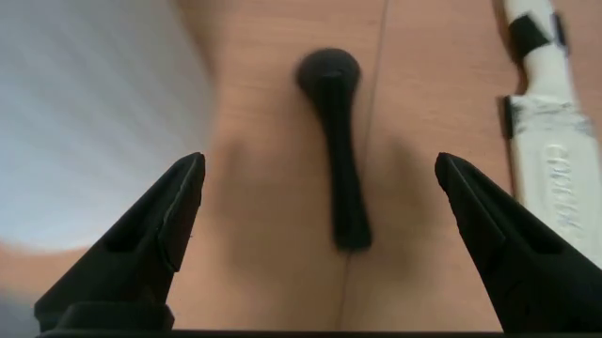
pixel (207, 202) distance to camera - 21 cm
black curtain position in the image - not in view
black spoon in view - Y
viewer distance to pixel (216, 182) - 21 cm
